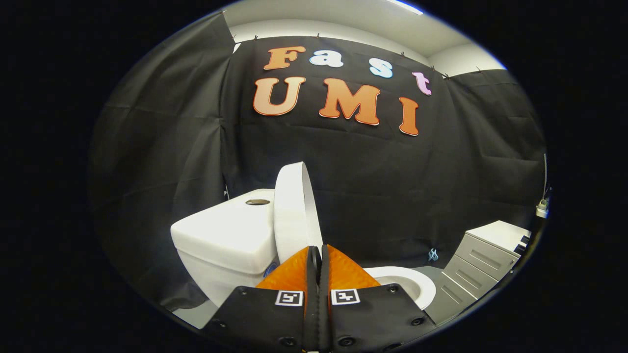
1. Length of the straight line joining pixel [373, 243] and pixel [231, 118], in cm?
Approximately 138 centimeters.
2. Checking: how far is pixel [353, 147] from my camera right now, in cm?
Approximately 91 centimeters.
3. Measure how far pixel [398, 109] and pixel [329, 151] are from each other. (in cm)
Approximately 62 centimeters.
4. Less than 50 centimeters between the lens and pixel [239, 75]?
Nope.
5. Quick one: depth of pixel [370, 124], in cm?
Approximately 89 centimeters.
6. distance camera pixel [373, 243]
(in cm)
Approximately 99 centimeters.
